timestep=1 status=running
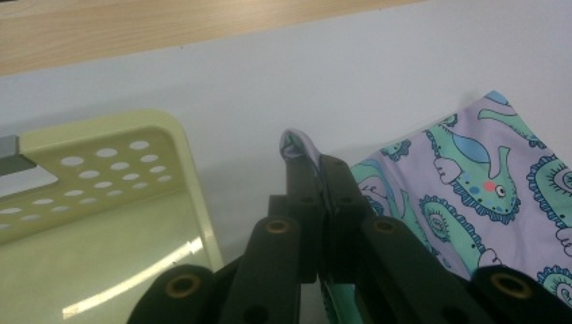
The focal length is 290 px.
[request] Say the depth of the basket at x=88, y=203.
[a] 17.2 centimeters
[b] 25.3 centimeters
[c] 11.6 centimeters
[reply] [a]
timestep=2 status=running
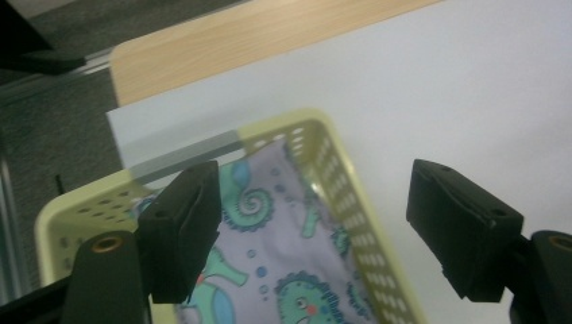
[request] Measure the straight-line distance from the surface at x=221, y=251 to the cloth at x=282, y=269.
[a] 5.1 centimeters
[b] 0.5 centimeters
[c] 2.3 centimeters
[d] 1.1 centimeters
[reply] [a]
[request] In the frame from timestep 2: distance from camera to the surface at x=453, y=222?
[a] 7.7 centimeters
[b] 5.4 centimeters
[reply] [a]
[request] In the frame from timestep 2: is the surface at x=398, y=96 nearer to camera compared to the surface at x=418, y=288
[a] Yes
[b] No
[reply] [b]
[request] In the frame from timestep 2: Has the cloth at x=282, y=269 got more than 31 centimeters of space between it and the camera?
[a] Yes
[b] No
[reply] [b]
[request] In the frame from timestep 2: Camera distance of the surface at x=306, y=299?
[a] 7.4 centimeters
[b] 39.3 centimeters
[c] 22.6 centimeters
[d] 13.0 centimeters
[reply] [c]
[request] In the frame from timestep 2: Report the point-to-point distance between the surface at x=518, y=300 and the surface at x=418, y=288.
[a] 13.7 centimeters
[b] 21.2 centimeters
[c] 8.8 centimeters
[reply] [b]
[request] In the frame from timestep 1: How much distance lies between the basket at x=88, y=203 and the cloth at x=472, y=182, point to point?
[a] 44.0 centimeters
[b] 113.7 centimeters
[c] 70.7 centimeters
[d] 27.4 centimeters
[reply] [d]
